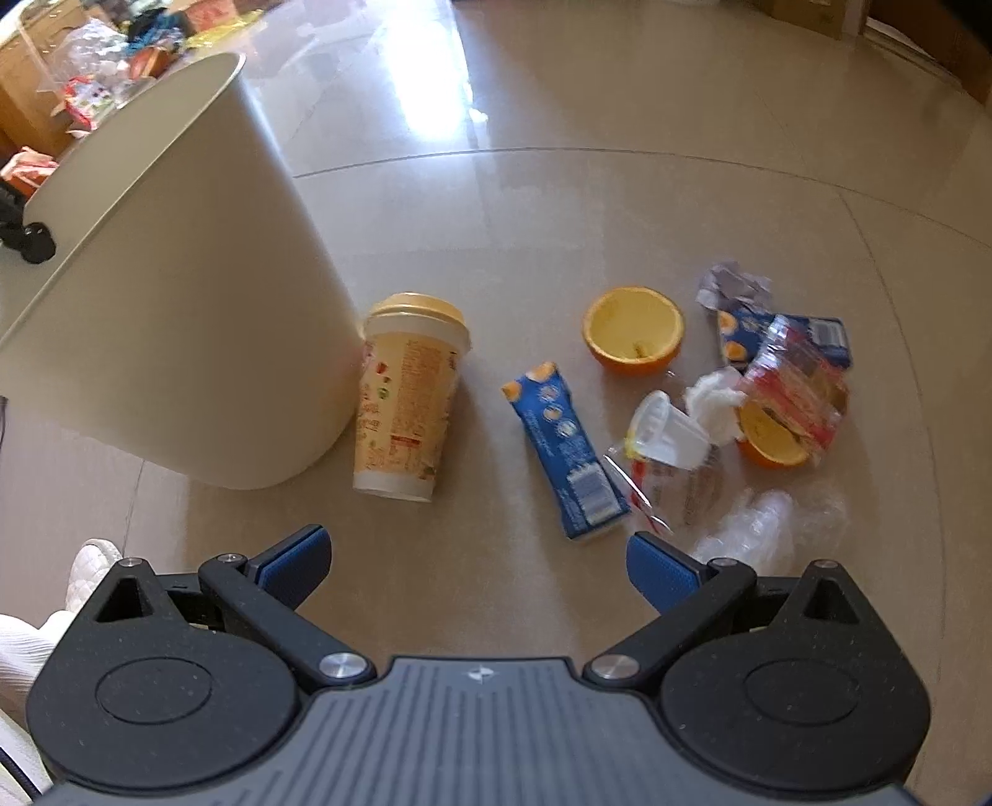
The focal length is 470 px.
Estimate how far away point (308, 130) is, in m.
0.626
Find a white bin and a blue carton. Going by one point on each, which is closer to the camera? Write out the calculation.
White bin: at (187, 328), depth ≈ 17.3 cm
Blue carton: at (590, 504), depth ≈ 28.3 cm
Depths: 17.3 < 28.3
Answer: white bin
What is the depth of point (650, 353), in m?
0.355
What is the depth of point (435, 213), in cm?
48.7
